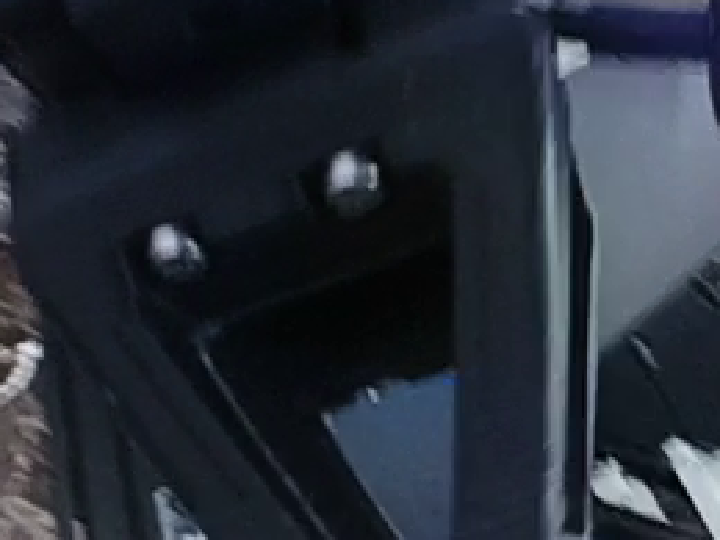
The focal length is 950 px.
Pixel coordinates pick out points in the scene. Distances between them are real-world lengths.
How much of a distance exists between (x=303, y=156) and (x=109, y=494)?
0.358 m

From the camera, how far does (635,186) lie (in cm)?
130.4

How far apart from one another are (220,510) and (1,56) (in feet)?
0.187

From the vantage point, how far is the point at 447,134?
94mm

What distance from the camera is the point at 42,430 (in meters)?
0.414

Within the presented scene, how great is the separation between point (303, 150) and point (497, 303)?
0.026m

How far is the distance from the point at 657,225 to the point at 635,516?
0.627 meters

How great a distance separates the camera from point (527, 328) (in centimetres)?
9.1

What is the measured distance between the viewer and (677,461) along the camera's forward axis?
3.330 ft

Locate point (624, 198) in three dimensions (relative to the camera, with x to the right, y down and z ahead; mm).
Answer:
(377, -100, 1317)

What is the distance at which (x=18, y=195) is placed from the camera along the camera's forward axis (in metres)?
0.105

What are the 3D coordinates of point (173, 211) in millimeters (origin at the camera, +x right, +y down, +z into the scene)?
(-20, -6, 101)

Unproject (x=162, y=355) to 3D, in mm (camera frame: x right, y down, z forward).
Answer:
(-21, 9, 99)

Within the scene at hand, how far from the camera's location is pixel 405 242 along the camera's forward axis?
0.104 metres

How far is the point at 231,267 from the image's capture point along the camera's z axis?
0.344 ft

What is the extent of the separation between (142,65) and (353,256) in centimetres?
3.2

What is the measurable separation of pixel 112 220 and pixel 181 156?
0.034 feet

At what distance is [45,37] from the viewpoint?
103 mm
